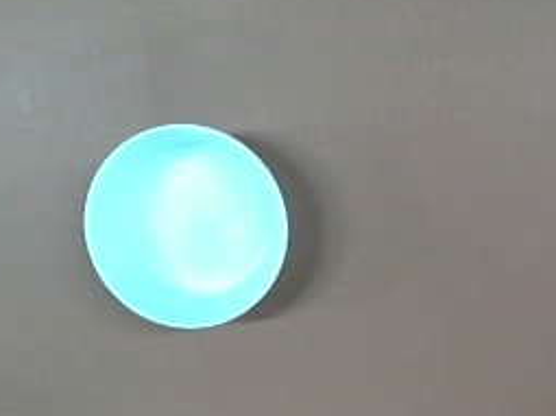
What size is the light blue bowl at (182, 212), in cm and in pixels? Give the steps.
True size ≈ 12.2 cm
Opposite edges: (186, 125), (186, 327)
Size in the image = 327 - 125 = 202 px
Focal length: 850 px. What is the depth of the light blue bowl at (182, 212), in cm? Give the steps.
Depth = focal length × true size / size in the image = 850 × 12.2 / 202 = 51.3 cm
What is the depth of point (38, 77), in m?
0.52
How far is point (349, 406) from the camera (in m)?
0.56
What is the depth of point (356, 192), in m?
0.53
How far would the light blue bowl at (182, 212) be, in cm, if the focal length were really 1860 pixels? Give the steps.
Depth = focal length × true size / size in the image = 1860 × 12.2 / 202 = 112.3 cm
